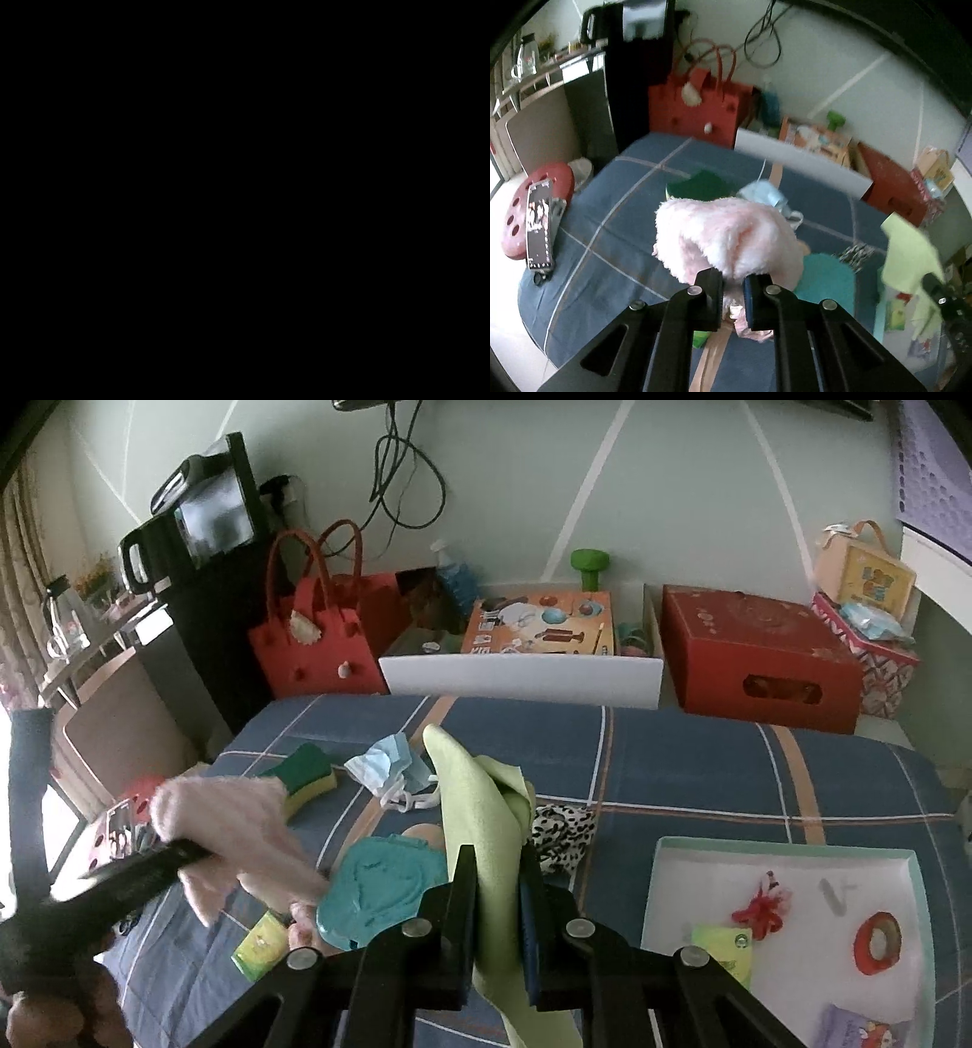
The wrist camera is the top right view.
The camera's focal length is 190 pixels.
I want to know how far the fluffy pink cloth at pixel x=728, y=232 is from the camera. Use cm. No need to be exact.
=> 9 cm
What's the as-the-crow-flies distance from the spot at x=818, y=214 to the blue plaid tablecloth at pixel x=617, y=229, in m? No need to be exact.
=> 0.37 m
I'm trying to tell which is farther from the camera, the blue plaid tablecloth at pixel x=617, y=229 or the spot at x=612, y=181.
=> the spot at x=612, y=181
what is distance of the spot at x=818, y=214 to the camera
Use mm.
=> 343 mm
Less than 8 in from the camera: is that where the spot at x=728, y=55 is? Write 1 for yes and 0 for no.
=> 0
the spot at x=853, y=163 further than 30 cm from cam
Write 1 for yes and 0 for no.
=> 1
